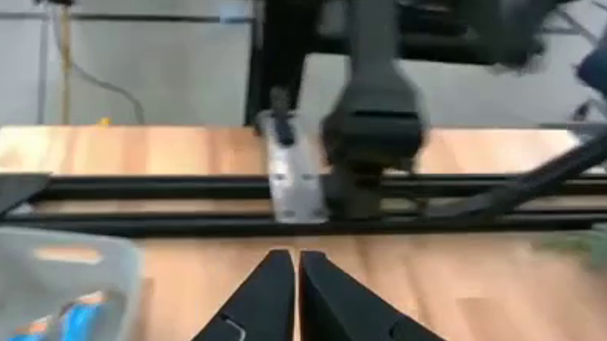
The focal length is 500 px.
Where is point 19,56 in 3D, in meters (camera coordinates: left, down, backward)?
(1.286, -0.517, -2.149)

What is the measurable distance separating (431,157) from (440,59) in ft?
0.789

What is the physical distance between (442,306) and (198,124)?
1617mm

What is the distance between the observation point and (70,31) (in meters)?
2.366

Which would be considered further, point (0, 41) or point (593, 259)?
point (0, 41)

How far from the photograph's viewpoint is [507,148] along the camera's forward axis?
2.245ft

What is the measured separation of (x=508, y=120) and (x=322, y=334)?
2.331 meters

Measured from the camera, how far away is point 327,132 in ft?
1.539

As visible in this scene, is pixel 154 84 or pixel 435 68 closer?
pixel 154 84

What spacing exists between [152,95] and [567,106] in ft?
6.004

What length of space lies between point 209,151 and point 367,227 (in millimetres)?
210

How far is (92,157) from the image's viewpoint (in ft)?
1.854

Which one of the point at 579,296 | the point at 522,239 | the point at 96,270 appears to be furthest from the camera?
the point at 522,239

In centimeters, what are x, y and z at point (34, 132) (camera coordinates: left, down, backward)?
(33.0, -4.7, -58.4)

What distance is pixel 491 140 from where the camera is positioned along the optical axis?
2.267 ft

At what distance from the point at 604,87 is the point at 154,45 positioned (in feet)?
6.067

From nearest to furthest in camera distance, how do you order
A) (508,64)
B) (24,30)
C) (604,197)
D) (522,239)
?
(508,64) → (522,239) → (604,197) → (24,30)

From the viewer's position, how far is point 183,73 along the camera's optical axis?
7.303 ft

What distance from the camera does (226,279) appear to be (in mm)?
473

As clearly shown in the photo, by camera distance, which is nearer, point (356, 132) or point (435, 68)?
point (356, 132)

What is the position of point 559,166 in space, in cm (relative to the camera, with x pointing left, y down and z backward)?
(-25.3, -0.3, -52.9)

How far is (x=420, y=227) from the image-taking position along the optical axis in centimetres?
55.0

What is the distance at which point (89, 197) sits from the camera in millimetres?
512
